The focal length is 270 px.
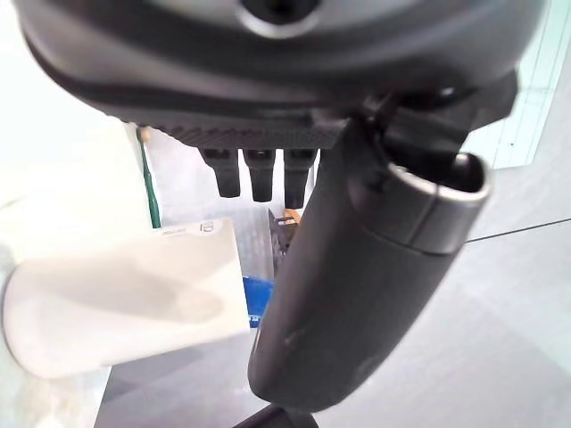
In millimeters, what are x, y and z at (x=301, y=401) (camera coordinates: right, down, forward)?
(6, 68, 103)

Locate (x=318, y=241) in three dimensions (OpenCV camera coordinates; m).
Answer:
(0.008, 0.005, 0.072)

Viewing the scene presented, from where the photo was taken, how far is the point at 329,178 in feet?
0.215

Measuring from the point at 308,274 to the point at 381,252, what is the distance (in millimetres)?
23

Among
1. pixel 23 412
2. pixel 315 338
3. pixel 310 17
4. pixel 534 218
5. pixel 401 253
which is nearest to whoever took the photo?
pixel 310 17

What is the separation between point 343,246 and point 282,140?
0.033 meters

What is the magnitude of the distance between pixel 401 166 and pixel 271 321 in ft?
0.222

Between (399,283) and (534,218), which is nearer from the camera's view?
(399,283)

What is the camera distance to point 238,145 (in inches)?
3.11

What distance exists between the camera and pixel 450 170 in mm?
59

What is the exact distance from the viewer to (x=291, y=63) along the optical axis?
4.5 cm

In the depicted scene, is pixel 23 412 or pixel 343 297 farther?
pixel 23 412

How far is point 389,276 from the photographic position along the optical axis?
0.066 m

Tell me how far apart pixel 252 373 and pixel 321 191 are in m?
0.087

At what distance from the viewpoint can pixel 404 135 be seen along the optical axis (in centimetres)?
5.5

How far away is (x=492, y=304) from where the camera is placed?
0.853m

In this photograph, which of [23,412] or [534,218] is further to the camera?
[534,218]

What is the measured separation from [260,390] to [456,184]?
0.105 m

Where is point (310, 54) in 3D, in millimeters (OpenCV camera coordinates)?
(4, -28, 44)

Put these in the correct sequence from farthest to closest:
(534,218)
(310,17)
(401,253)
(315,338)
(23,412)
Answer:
(534,218), (23,412), (315,338), (401,253), (310,17)

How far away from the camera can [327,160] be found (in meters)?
0.065

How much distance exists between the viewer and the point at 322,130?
0.063 meters
